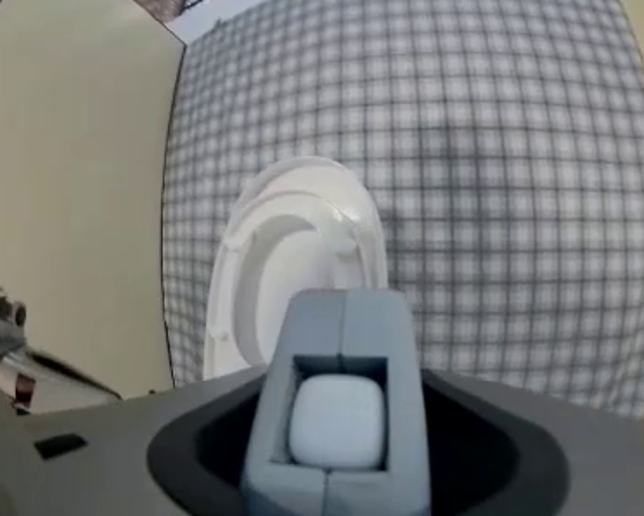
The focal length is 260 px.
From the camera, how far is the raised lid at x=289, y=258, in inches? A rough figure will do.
Around 22 in.
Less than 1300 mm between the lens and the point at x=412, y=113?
yes
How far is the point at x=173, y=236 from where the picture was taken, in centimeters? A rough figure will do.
About 109 cm from the camera.
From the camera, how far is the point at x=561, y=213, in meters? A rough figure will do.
It's roughly 0.50 m from the lens.
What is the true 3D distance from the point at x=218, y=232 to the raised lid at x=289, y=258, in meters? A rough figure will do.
0.49 m or so.
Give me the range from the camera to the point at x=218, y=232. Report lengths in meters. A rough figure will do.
Somewhere near 0.93 m.
